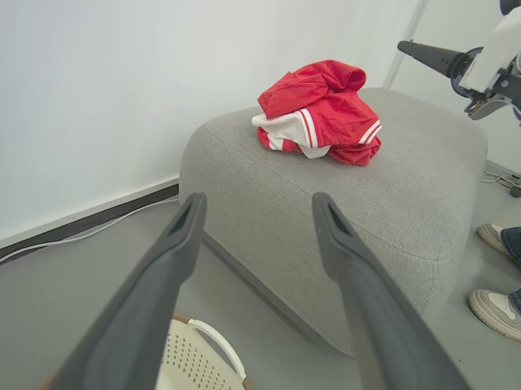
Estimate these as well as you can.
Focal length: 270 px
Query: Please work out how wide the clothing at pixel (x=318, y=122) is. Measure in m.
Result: 0.199 m
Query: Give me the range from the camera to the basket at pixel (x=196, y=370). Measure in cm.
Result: 39.6 cm
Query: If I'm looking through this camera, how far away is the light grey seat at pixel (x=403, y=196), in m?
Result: 0.398 m
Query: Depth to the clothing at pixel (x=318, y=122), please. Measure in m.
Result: 0.399 m
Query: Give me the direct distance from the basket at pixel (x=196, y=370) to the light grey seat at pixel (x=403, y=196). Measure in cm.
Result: 41.1 cm
